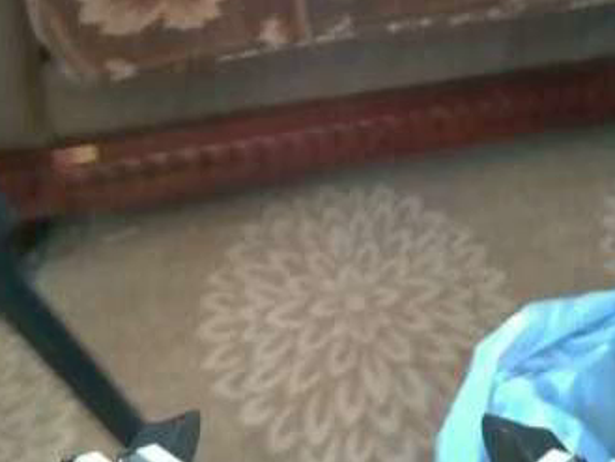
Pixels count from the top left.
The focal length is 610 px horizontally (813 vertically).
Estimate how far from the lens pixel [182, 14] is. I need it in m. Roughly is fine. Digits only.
0.72
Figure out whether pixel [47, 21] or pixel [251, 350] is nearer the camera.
pixel [47, 21]
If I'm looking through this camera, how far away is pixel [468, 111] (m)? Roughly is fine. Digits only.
0.95
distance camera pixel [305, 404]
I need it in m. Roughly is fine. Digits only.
0.77
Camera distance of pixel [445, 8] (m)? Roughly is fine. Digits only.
0.78
